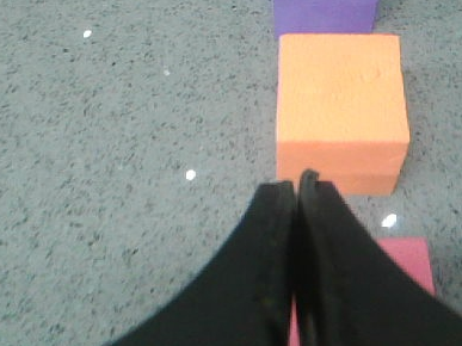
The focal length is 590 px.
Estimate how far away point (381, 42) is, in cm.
28.3
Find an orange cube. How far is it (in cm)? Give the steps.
Pixel: (343, 115)
Edges: (277, 113), (406, 113)
Size in the image = 406 − 277 = 129 px
Real size ≈ 5.8 cm
Depth = focal length × real size / size in the image = 590 × 5.8 / 129 = 26.5 cm
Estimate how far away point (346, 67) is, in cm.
27.5
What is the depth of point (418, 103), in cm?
33.8
